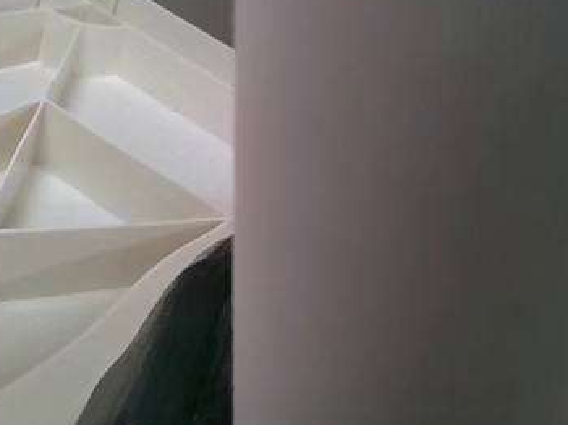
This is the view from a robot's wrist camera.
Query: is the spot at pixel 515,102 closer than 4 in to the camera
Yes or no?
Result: Yes
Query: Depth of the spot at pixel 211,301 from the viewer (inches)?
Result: ~2.8 in
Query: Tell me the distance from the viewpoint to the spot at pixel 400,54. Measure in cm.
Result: ~4.6 cm
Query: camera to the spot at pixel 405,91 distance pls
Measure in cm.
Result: ~4.6 cm
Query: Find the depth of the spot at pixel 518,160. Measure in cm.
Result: ~4.6 cm
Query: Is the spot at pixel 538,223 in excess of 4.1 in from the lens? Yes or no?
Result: No
